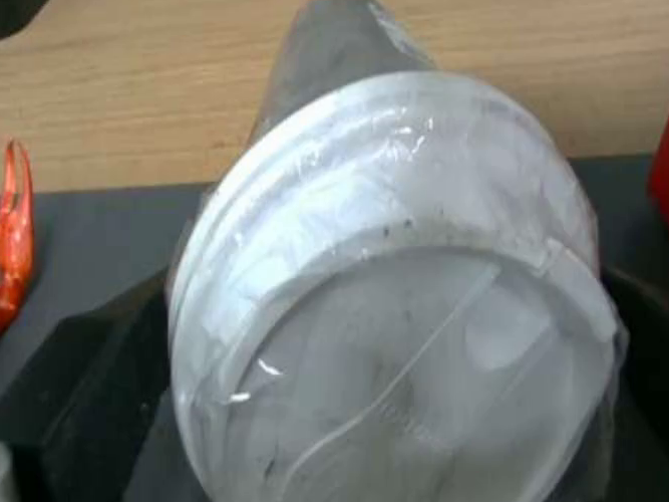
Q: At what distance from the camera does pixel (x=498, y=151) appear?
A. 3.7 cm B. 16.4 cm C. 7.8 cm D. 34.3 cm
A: C
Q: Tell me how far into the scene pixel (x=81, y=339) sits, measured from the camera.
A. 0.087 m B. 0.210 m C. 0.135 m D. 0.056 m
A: A
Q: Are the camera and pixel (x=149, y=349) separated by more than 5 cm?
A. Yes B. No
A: A
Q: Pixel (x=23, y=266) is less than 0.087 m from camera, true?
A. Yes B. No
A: B
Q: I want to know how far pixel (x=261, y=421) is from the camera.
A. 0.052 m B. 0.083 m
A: B
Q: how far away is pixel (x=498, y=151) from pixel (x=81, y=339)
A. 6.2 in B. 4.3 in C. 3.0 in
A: C
